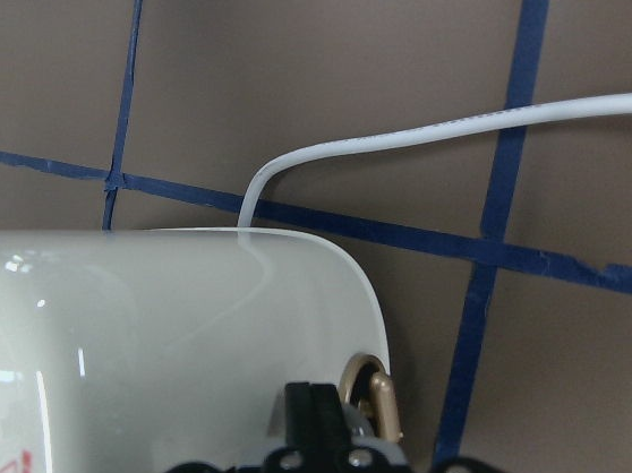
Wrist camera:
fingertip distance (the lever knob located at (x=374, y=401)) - 41 millimeters
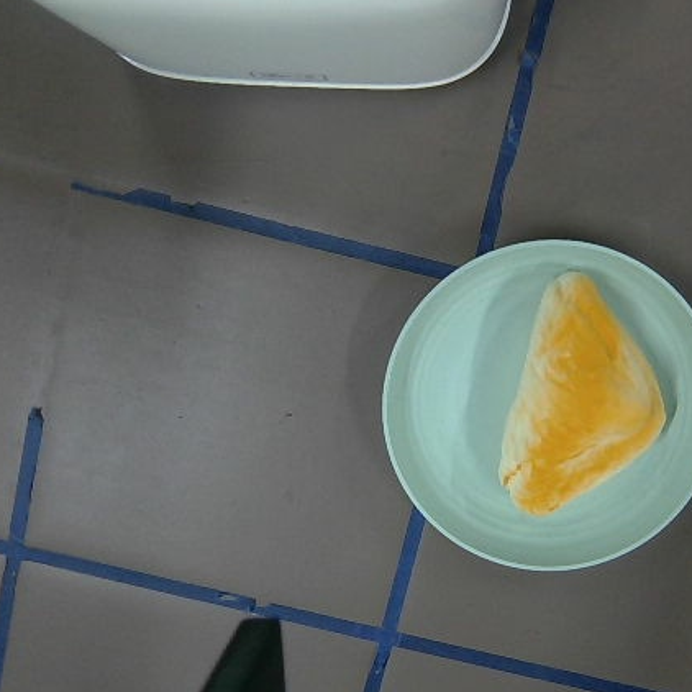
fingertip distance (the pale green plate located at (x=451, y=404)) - 307 millimeters
